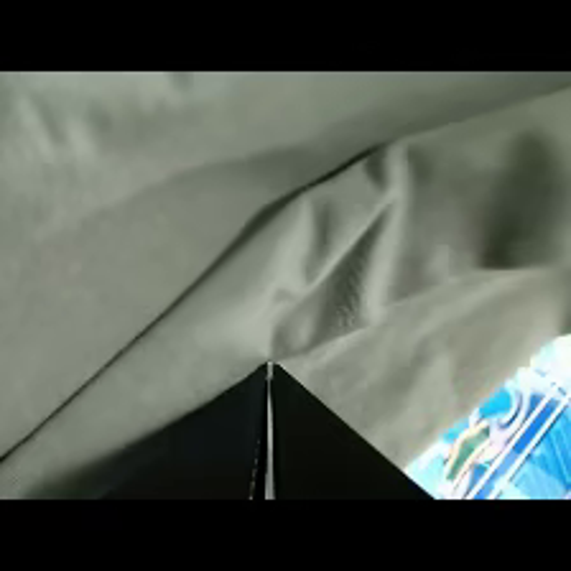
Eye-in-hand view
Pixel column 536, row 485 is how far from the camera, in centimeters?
Approximately 34.0 centimeters.
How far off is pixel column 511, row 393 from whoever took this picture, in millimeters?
Approximately 307 millimeters.
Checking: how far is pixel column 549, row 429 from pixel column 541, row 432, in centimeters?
Approximately 0.7 centimeters.
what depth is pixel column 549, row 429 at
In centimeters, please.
Approximately 33.7 centimeters.
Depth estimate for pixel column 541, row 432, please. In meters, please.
Approximately 0.333 meters.
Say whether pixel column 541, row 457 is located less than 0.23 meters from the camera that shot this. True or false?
False.
